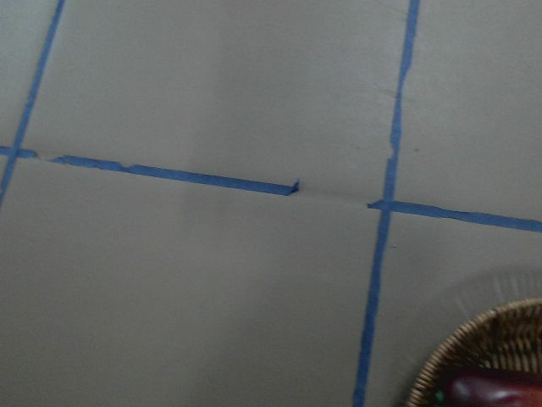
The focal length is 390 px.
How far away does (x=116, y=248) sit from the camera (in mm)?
388

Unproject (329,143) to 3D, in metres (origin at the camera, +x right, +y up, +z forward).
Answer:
(0.057, 0.057, 0.384)

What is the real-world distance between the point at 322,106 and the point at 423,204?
5.37 inches

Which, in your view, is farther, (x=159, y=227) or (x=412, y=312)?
(x=159, y=227)

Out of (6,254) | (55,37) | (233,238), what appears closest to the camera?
(233,238)

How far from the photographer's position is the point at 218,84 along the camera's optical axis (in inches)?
16.20

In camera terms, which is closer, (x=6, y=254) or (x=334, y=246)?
(x=334, y=246)

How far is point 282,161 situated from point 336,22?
16.1 cm

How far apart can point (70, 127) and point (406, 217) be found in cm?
35.9

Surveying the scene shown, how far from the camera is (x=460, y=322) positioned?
0.34 m

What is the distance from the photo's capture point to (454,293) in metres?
0.34

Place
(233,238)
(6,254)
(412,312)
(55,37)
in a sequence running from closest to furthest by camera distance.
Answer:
(412,312)
(233,238)
(6,254)
(55,37)

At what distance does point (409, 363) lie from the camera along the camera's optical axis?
1.099ft

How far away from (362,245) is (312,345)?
10.0 cm

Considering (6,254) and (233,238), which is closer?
(233,238)

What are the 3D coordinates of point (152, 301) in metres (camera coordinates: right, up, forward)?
(-0.114, -0.094, 0.373)

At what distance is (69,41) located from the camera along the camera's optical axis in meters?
0.45

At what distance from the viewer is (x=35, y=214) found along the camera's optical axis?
40.5 cm

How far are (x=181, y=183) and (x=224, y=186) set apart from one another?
45mm

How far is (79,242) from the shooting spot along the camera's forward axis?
394 mm

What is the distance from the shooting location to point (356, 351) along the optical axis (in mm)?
342

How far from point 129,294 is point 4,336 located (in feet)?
0.43

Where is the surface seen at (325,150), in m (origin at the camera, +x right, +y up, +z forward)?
(0.052, 0.051, 0.383)
